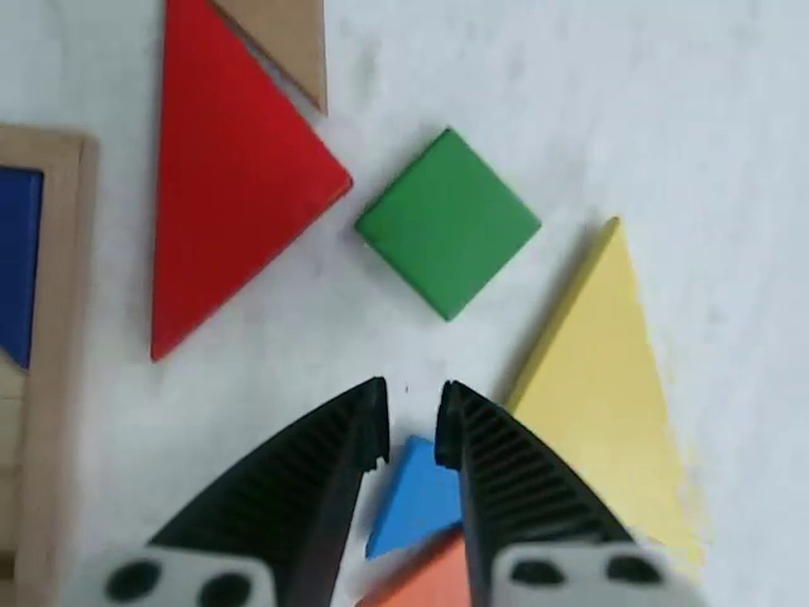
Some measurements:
Scanning this photo from top to bottom, which do you reach first, the light blue triangle near 422,500 or the green square?
The green square.
To slide the yellow triangle near 588,392 until it touches the light blue triangle near 422,500, which way, right or left, must the yellow triangle near 588,392 be pushed as seen in the image?
Left.
Is the left half of the image free of the dark blue triangle near 20,186?
No.
Which of the green square or the dark blue triangle near 20,186 could be slid left, as the camera sees it, without getting any closer to the other?
The dark blue triangle.
If the image is given a quarter turn clockwise, would the light blue triangle near 422,500 end up above or below the yellow triangle near 588,392?
Above.
In top-left-origin pixel coordinates, is the y of the yellow triangle near 588,392 minus the y of the dark blue triangle near 20,186 negative or positive?
Positive.
